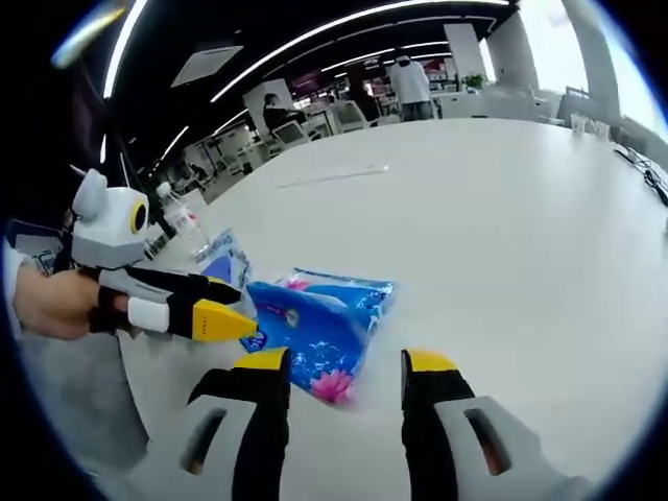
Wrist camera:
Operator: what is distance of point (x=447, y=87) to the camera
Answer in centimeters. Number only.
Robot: 345.3
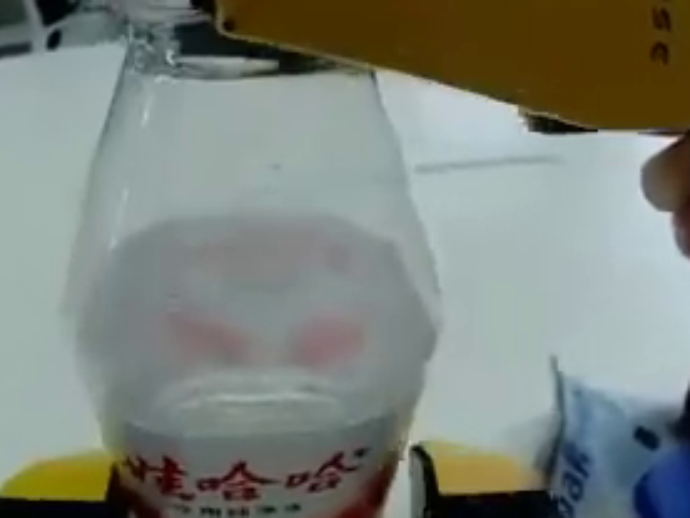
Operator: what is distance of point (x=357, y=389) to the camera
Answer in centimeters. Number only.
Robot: 7.1
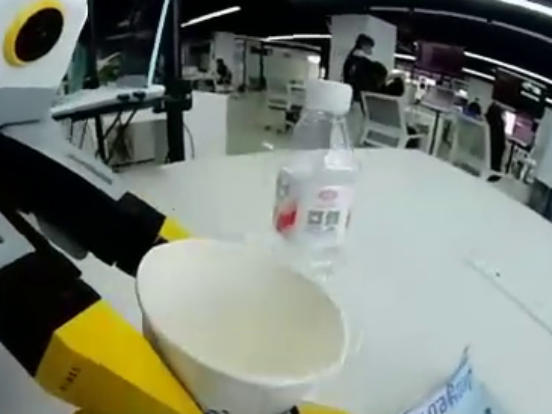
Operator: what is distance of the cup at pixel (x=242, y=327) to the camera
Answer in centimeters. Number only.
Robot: 8.9
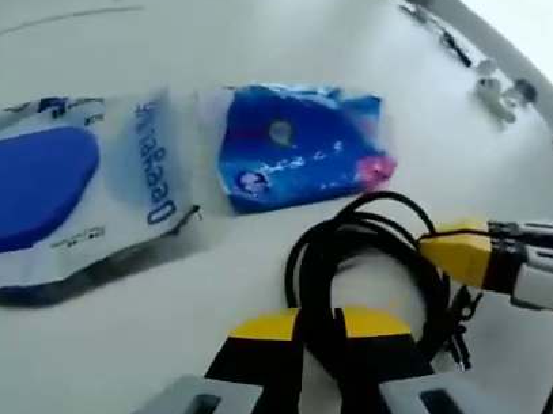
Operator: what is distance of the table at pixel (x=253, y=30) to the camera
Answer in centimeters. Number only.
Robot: 28.7
